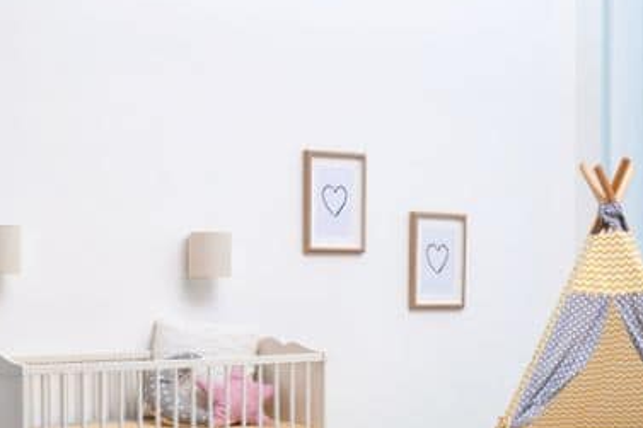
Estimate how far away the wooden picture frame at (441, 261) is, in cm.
586.7
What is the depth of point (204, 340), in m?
5.016
